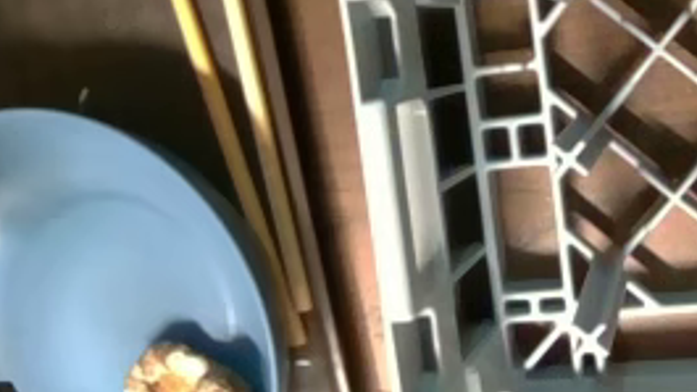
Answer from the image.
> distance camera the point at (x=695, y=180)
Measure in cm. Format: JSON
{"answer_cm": 30.9}
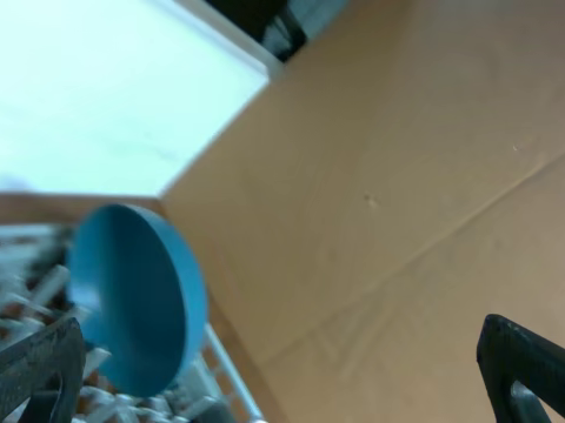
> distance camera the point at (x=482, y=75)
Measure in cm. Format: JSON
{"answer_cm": 55.4}
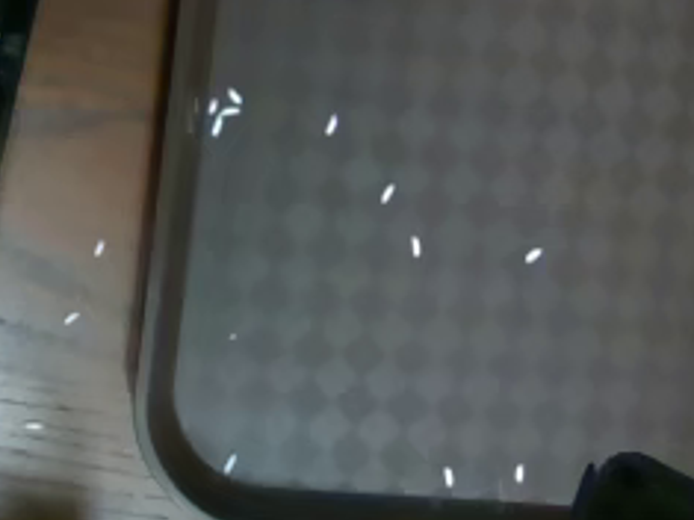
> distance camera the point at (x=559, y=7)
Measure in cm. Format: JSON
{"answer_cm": 34.6}
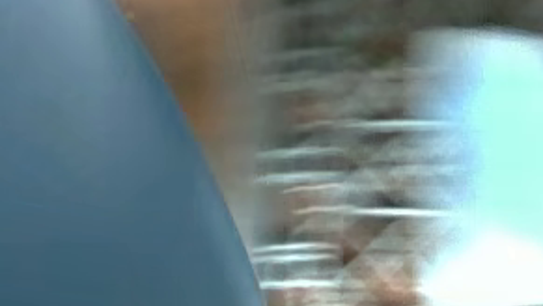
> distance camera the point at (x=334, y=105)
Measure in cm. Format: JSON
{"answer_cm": 39.9}
